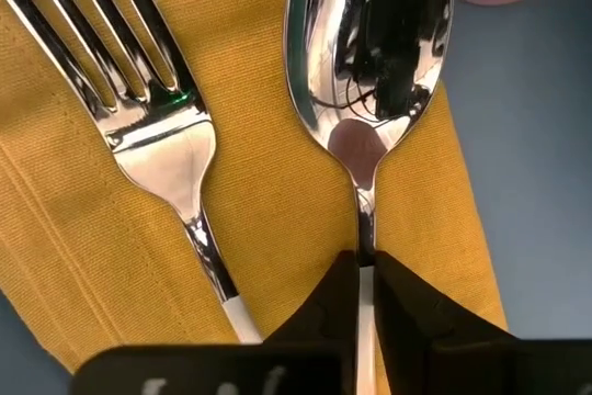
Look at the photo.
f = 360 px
To shift a zoomed-in viewing window from the spoon at (370, 76) over to the fork at (161, 131), would the window move left or right?
left
To carry the fork at (161, 131) over to the spoon at (370, 76), should the arm head toward the right side of the frame?
yes
